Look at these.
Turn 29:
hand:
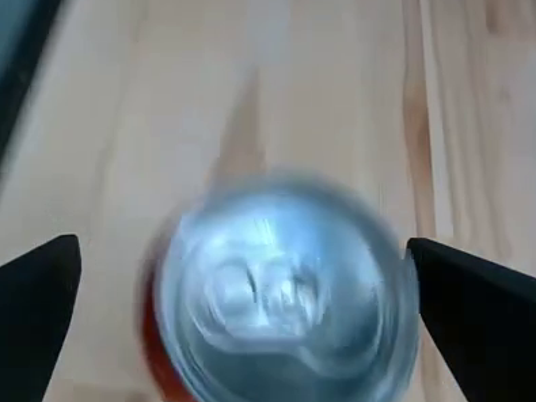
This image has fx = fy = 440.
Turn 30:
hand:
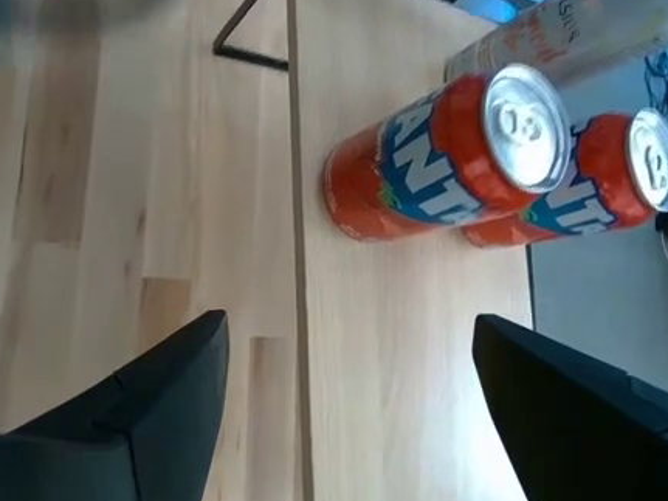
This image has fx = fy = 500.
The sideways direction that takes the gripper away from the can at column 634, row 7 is left.
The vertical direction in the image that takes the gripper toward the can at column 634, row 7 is up.
